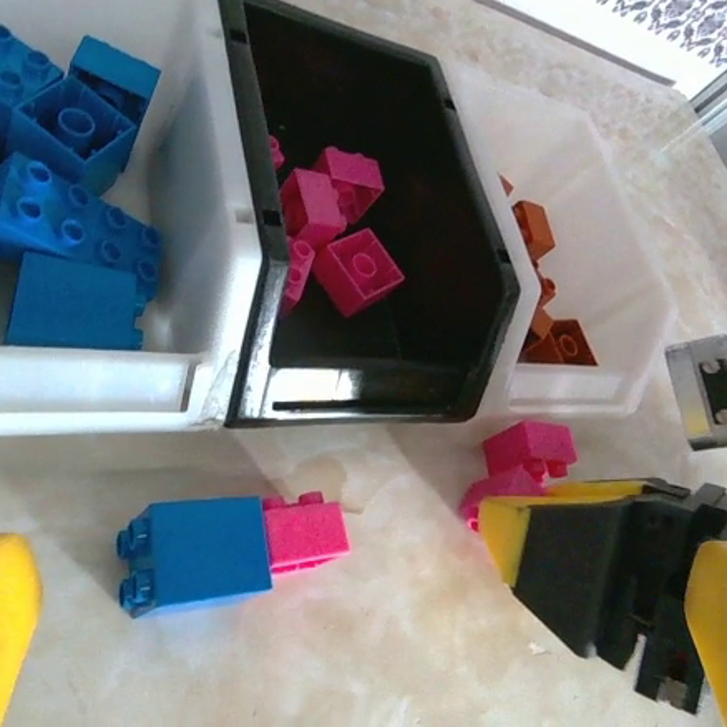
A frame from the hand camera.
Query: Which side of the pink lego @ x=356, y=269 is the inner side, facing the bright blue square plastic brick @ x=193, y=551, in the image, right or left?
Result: Left.
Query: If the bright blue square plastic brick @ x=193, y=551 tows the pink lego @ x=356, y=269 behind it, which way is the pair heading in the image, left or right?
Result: Left.
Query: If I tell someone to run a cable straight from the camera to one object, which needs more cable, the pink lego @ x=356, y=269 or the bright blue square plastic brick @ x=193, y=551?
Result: The pink lego.
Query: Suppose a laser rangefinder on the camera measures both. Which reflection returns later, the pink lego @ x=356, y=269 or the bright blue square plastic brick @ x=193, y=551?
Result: The pink lego.
